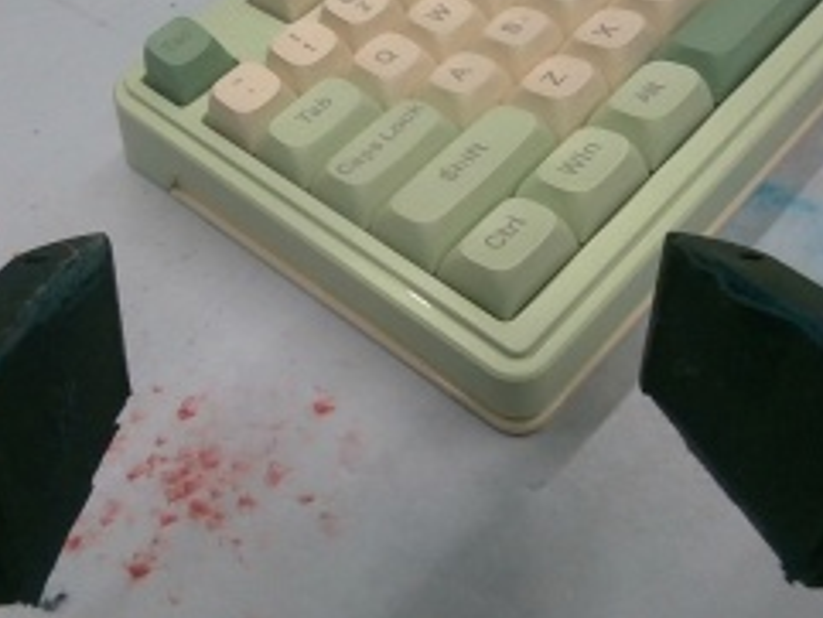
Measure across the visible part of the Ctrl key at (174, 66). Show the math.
Physical span ≈ 1.9 cm
Edges: (153, 88), (206, 35)
Apparent span = √((206 - 153)² + (88 - 35)²) = 75 px
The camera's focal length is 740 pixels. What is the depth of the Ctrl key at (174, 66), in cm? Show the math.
Depth = focal length × physical span / apparent span = 740 × 1.9 / 75 = 18.7 cm
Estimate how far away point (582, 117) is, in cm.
15.8
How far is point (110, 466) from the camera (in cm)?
16.6
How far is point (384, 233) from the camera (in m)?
0.153
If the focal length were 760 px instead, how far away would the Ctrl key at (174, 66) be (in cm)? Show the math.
Depth = focal length × physical span / apparent span = 760 × 1.9 / 75 = 19.3 cm
